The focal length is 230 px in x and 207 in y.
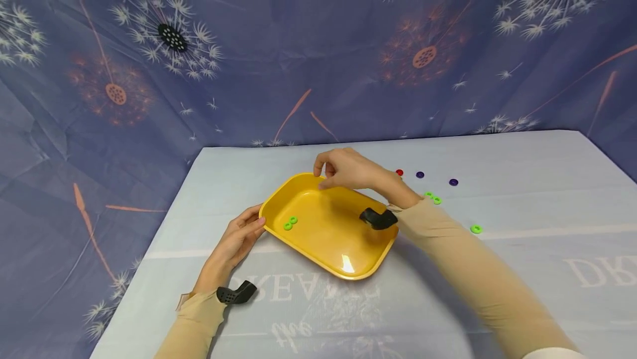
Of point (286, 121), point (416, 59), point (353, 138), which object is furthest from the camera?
point (353, 138)

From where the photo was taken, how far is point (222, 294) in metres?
0.369

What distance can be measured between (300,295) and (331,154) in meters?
0.273

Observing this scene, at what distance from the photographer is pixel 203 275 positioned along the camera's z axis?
38.5 cm

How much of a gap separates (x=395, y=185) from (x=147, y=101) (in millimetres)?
553

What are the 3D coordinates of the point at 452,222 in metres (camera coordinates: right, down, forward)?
(0.164, 0.056, 0.280)

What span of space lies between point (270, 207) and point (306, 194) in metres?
0.094

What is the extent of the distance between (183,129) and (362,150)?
0.465 m

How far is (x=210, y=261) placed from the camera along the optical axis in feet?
1.291

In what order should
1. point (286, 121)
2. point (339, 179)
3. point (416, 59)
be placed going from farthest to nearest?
point (286, 121) → point (416, 59) → point (339, 179)

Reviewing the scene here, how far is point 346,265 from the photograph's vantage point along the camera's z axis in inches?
16.02

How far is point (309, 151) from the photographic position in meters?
0.667

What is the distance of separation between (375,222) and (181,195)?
1.557 feet

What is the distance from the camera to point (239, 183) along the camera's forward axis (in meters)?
0.590

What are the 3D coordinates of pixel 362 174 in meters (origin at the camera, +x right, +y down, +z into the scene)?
(0.061, -0.008, 0.319)

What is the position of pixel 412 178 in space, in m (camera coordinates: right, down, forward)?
(0.216, -0.004, 0.529)

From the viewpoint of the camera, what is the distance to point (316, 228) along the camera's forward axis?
471 millimetres

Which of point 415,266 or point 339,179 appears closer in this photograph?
point 339,179

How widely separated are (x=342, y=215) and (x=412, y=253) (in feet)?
0.501

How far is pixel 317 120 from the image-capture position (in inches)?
21.34

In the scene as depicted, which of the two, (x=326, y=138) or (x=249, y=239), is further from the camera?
(x=326, y=138)

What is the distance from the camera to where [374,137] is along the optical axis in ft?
2.036
